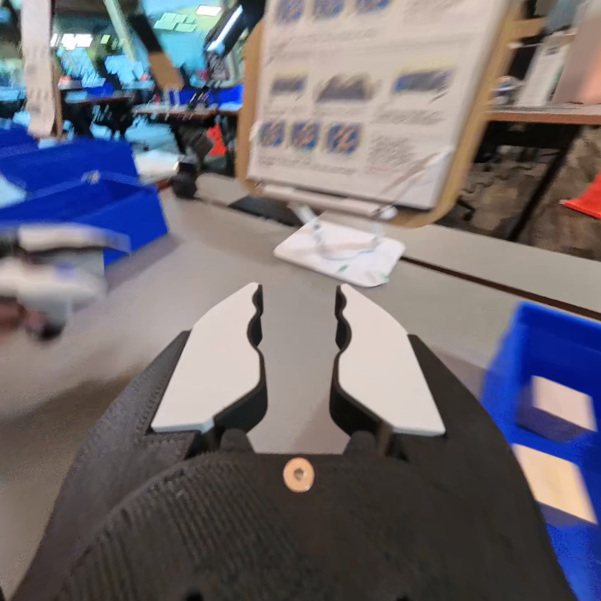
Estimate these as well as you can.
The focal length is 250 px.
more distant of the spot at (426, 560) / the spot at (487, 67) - The spot at (487, 67).
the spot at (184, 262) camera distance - 503 mm.
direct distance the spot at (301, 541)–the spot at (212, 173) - 3475 mm.
